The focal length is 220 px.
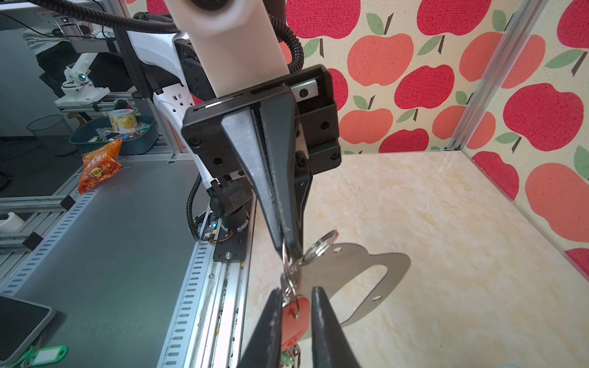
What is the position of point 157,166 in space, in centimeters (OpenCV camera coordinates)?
(-45.1, -5.7, 72.0)

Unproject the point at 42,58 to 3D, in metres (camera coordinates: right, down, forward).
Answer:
(-1.195, -0.557, 1.019)

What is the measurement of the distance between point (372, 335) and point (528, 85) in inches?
28.21

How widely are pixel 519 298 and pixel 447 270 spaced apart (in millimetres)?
126

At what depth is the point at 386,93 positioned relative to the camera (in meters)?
0.68

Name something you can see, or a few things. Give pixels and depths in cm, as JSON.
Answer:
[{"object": "counter", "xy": [419, 209], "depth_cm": 58.8}]

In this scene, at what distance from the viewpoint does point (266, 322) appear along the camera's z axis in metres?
0.07

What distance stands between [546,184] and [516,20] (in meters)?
0.41

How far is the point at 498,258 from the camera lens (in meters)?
0.49

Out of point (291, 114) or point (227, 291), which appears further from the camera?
point (227, 291)

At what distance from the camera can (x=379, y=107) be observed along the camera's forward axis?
715 millimetres

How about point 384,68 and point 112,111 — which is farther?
point 112,111

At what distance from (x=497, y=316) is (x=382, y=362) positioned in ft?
0.79

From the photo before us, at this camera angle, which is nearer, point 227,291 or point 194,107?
point 194,107

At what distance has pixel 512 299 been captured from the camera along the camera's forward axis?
432mm

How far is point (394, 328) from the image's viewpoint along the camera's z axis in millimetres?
402

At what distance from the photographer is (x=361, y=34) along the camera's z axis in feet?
1.88

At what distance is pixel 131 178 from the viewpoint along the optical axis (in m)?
0.68
